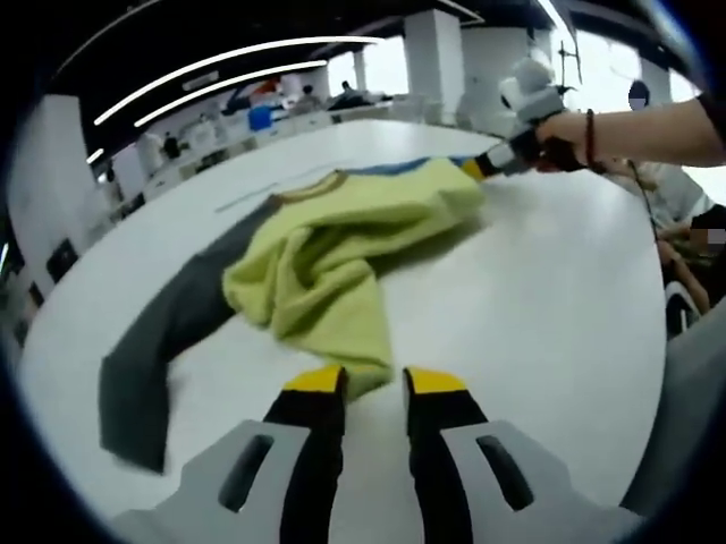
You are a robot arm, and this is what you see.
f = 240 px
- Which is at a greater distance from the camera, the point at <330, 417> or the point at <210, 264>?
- When the point at <330, 417> and the point at <210, 264> are compared by camera distance, the farther is the point at <210, 264>.
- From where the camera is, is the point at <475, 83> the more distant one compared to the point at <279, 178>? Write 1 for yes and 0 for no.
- 1
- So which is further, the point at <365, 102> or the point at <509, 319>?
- In this photo, of the point at <365, 102> and the point at <509, 319>, the more distant one is the point at <365, 102>.
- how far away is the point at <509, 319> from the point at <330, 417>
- distance from the point at <330, 417> to the point at <509, 319> is roughly 127 millimetres
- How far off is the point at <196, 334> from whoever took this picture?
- The distance between the lens and the point at <196, 334> is 153 millimetres.
